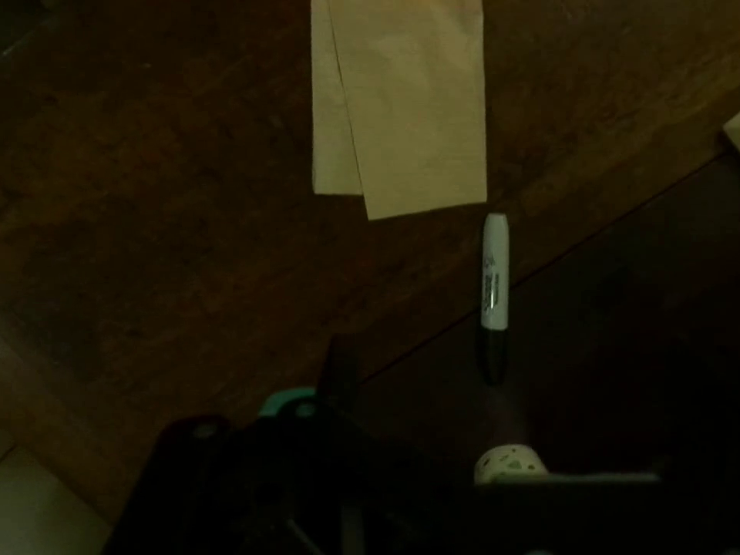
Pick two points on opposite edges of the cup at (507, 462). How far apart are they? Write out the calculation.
Actual size ≈ 5.6 cm
Endpoints: (474, 467), (541, 459)
Size in the image = sqrt((541 - 474)^2 + (467 - 459)^2) = 67 px
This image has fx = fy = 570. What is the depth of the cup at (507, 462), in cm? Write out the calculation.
Depth = focal length * actual size / size in the image = 570 * 5.6 / 67 = 47.6 cm
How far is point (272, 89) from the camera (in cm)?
37.2
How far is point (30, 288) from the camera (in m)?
0.412
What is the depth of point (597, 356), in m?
0.454
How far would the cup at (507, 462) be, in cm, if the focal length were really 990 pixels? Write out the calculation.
Depth = focal length * actual size / size in the image = 990 * 5.6 / 67 = 82.7 cm
